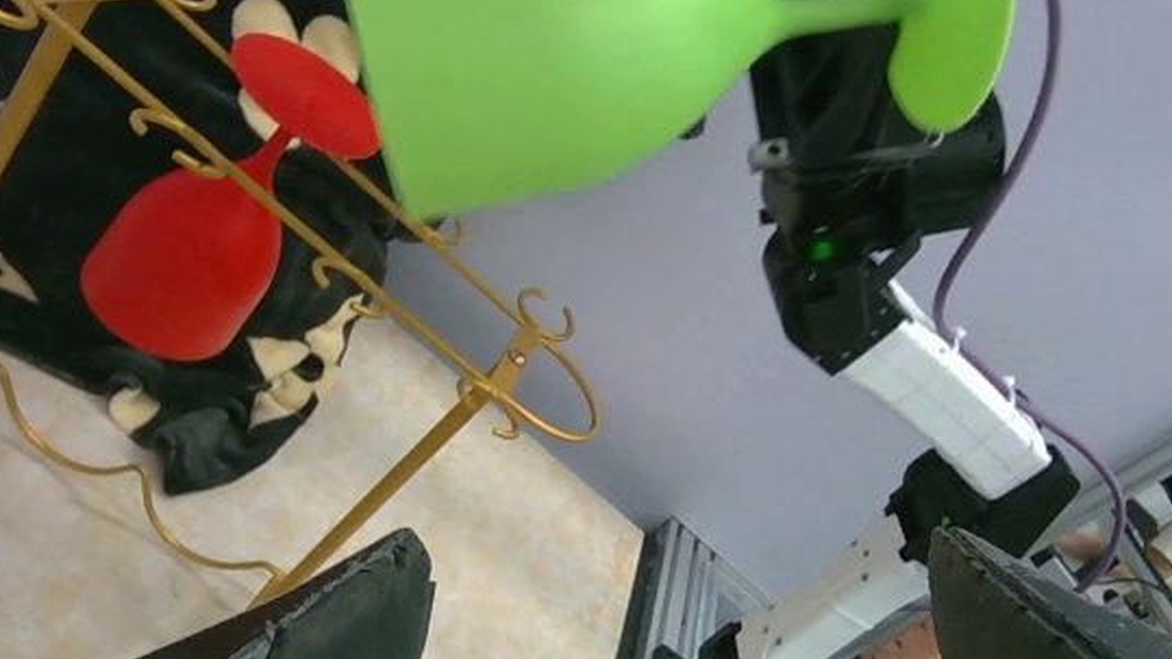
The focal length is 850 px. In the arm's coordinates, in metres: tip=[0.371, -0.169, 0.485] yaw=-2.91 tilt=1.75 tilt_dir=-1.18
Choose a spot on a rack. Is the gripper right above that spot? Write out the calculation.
Rack: at (51, 3)
Spot straight below the gripper: below the image
Error right in the image ≈ -0.218 m
Error up in the image ≈ 0.248 m
Image right, in the arm's axes = (cos(yaw), sin(yaw)) = (cos(-2.91), sin(-2.91)) = (-0.973, -0.230)
Image up, in the arm's axes = (-sin(yaw), cos(yaw)) = (0.230, -0.973)
Move = error right × image right + error up × image up = -0.218 × (-0.973, -0.230) + 0.248 × (0.230, -0.973) = (0.269, -0.191) m
Target = tip + move = (0.371, -0.169) + (0.269, -0.191) = (0.640, -0.360) m
Length of the move = √(0.269² + (-0.191)²) = 0.330 m
Lined up (within 0.02 m)? 0.330 ≥ 0.02, so no
